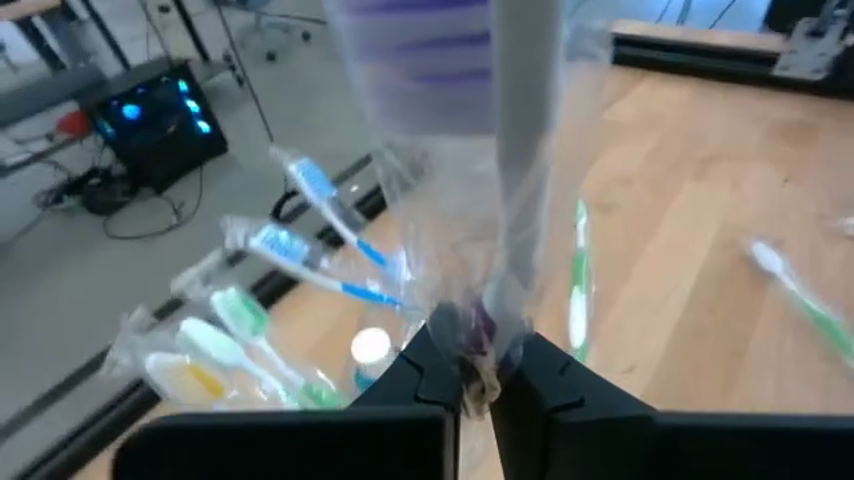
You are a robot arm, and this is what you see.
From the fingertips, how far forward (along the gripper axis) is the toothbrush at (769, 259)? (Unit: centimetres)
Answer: 23.2 cm
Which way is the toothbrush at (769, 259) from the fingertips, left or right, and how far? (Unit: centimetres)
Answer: right: 26.8 cm
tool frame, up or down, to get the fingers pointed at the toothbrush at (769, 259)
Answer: down
